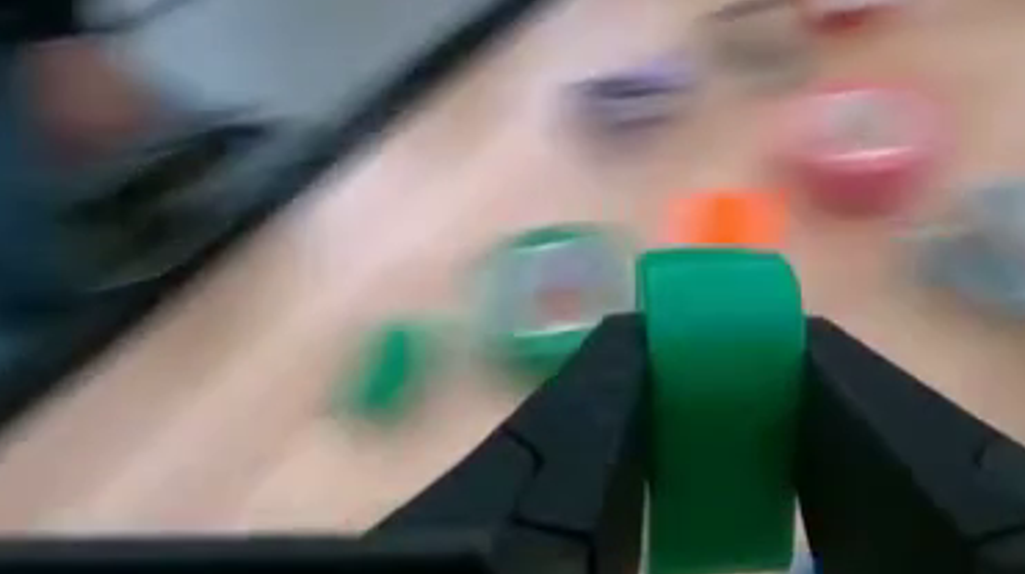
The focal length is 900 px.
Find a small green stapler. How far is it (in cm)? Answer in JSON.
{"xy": [719, 412], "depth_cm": 9.3}
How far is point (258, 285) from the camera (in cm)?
36.3
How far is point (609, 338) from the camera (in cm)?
9.8
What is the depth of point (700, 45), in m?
0.463
